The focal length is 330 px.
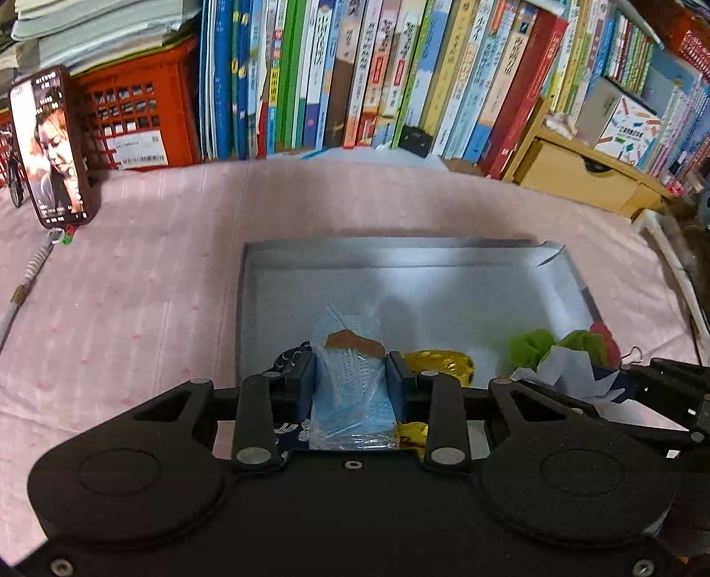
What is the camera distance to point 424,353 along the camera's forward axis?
0.546 feet

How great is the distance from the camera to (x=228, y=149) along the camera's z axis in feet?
1.06

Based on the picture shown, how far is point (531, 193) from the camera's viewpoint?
0.38 meters

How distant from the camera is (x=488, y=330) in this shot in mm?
251

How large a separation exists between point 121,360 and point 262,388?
0.572 ft

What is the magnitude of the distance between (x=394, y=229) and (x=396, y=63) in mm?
179

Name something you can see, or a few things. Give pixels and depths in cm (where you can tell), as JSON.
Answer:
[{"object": "phone", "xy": [51, 147]}, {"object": "clear wrapper", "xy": [350, 381]}, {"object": "shallow grey tray", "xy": [399, 266], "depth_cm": 26.7}, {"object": "gold perforated ball", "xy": [443, 362], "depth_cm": 16.0}, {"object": "green cloth", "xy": [532, 349], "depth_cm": 21.3}, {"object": "red crate", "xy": [132, 111], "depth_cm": 23.8}]

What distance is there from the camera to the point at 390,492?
1.98 inches

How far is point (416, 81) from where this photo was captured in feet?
1.04

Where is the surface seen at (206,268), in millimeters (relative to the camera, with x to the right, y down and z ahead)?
(-116, -8, 244)

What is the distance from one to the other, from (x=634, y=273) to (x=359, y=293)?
0.40 meters

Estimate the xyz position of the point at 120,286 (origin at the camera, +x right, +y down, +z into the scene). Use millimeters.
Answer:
(-189, 6, 221)

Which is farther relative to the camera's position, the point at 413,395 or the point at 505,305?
the point at 505,305

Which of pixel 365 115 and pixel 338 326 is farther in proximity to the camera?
pixel 365 115

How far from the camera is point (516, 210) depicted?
0.35 m

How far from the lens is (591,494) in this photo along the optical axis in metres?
0.04

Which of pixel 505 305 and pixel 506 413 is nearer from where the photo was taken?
pixel 506 413

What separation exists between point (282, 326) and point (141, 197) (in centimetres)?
20.4
